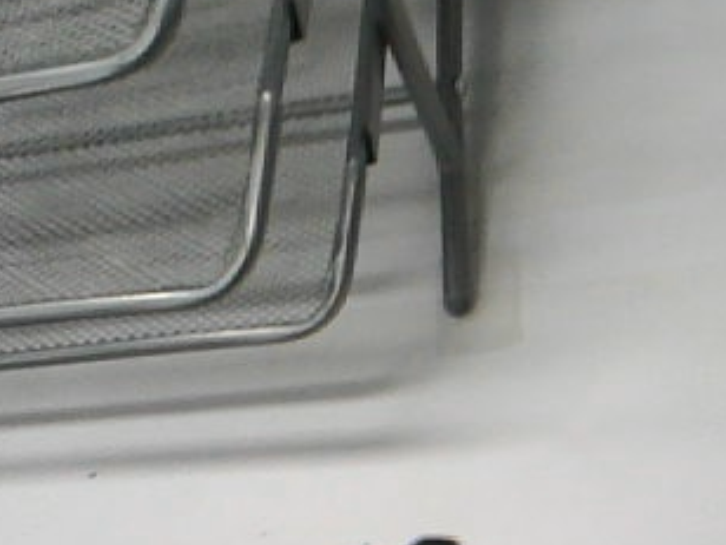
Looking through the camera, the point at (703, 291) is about 38.6 cm away.
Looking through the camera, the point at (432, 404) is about 40.2 cm away.
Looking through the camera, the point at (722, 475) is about 35.3 cm away.
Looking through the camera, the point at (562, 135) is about 43.8 cm away.
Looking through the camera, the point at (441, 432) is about 39.5 cm away.
